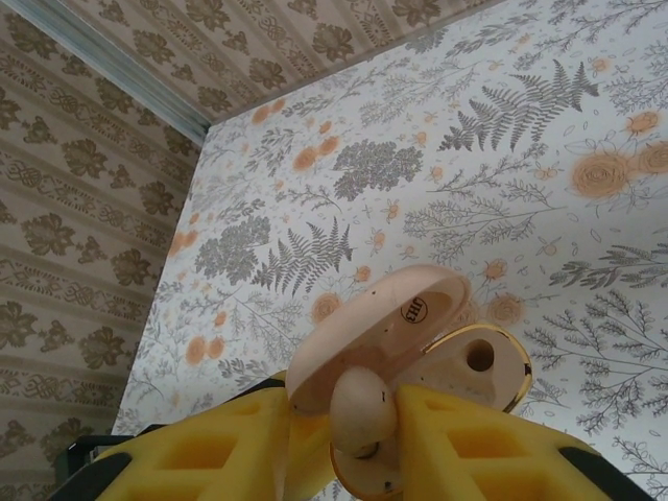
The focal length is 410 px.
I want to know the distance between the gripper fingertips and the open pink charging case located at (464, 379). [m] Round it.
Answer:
The open pink charging case located at (464, 379) is 0.03 meters away.
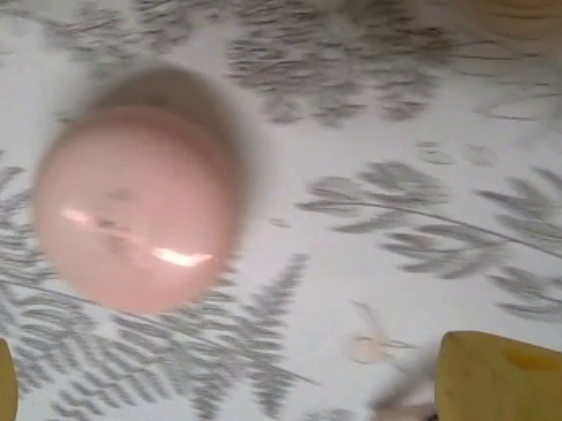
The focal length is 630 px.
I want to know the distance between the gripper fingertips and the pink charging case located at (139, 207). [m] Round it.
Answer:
The pink charging case located at (139, 207) is 0.05 meters away.
